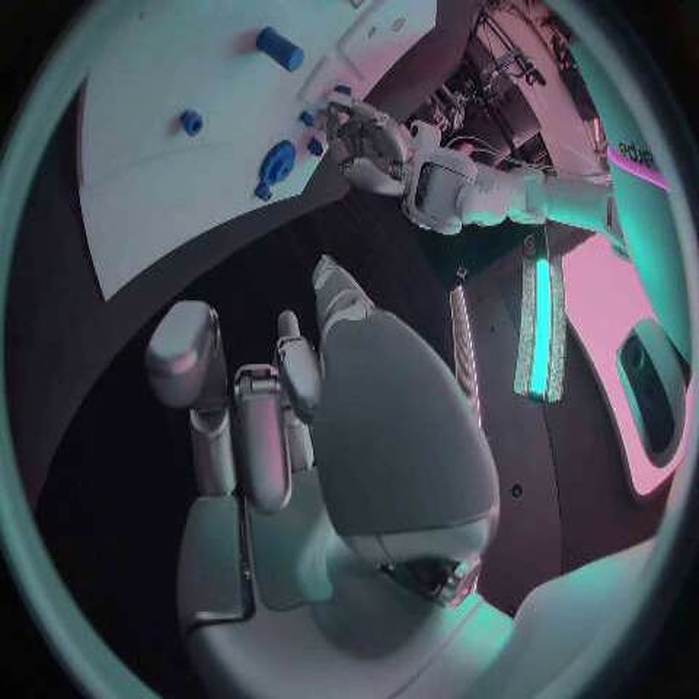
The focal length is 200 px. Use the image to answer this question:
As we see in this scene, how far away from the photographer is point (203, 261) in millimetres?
261

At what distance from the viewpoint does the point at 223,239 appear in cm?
27.8

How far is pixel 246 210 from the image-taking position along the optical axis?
0.848ft

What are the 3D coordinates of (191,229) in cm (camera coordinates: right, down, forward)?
(-18.4, -11.6, 17.8)

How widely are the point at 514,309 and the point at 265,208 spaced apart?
2.17 metres

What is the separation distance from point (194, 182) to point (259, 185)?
4.75 inches

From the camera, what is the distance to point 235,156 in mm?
154

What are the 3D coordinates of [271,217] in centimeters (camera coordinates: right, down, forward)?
(-16.0, -23.3, 38.2)

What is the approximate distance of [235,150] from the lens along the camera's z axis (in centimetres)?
14.7

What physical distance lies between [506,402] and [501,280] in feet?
4.10

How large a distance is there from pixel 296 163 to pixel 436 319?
1830mm

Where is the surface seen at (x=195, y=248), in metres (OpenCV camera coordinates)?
(-0.214, -0.117, 0.223)

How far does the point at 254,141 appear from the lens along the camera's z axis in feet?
0.52

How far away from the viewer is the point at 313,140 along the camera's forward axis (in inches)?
9.70

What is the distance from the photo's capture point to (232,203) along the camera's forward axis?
21.5 centimetres

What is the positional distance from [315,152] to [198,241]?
0.694ft

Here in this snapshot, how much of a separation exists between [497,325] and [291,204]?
2.05m

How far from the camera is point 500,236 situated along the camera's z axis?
188.8 centimetres
